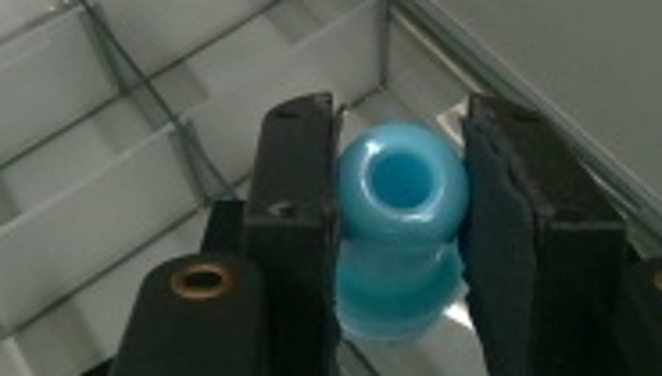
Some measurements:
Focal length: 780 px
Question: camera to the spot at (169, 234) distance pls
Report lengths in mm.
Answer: 216 millimetres

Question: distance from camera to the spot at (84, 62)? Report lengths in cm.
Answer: 21.9 centimetres

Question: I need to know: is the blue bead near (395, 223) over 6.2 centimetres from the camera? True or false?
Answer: true

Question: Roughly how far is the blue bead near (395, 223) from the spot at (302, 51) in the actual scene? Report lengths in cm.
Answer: 11.5 centimetres

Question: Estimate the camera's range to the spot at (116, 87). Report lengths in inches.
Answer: 9.2 inches

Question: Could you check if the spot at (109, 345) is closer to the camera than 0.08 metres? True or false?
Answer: false

